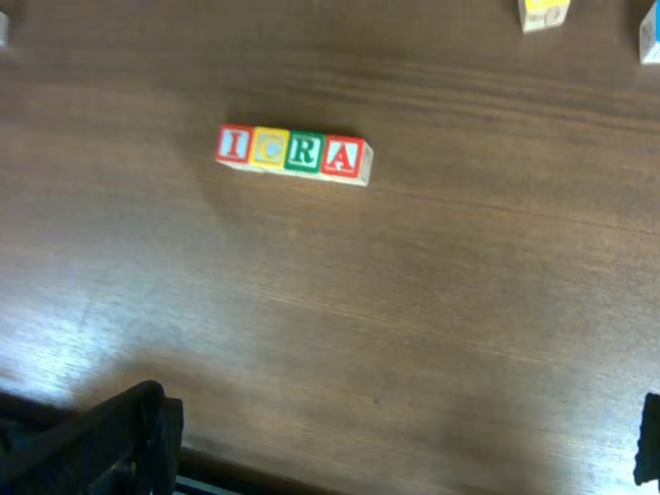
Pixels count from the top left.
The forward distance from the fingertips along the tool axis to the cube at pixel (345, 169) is 25.8 cm.
